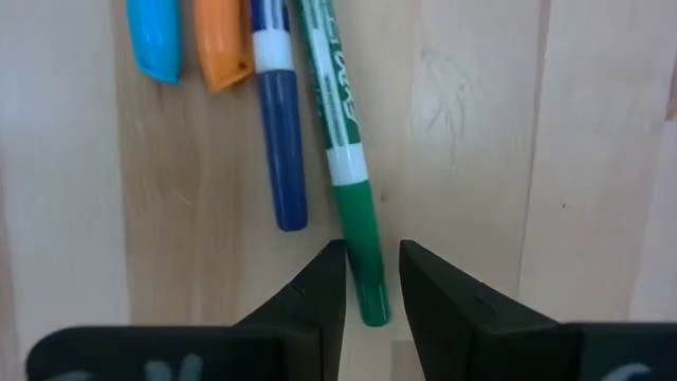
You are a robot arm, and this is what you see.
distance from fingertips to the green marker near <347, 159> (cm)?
3.1
